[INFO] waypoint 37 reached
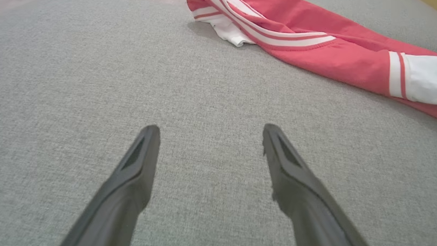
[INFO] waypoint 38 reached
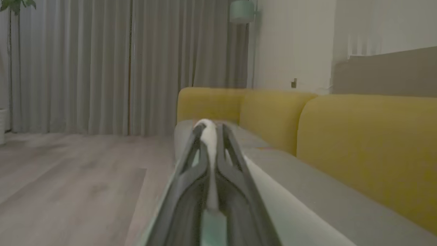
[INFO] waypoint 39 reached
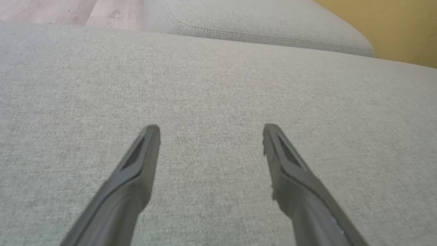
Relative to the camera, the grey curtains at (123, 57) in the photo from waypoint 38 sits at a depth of 3274 mm.
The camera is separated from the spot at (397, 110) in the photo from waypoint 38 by 867 mm.
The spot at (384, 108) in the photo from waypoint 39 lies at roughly 273 mm from the camera.
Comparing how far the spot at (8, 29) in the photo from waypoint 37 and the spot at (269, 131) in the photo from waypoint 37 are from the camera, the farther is the spot at (8, 29) in the photo from waypoint 37.
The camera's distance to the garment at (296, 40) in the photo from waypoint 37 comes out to 290 mm.
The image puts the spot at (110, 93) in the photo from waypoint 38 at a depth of 3300 mm.
